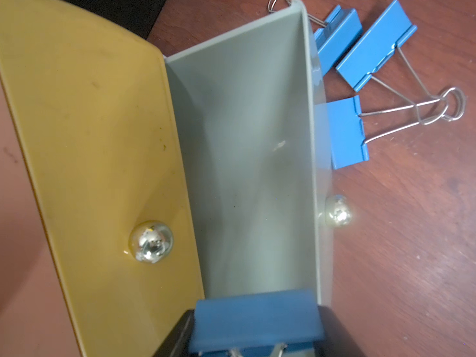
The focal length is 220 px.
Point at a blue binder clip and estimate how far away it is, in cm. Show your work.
Pixel: (389, 32)
Endpoints: (363, 34), (389, 58)
Size in the image = √((389 - 363)² + (58 - 34)²) = 35 px
Physical size ≈ 2.6 cm
Depth = focal length · physical size / size in the image = 220 · 2.6 / 35 = 16.3 cm
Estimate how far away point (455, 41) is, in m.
0.152
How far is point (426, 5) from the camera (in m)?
0.155
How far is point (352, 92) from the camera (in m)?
0.185
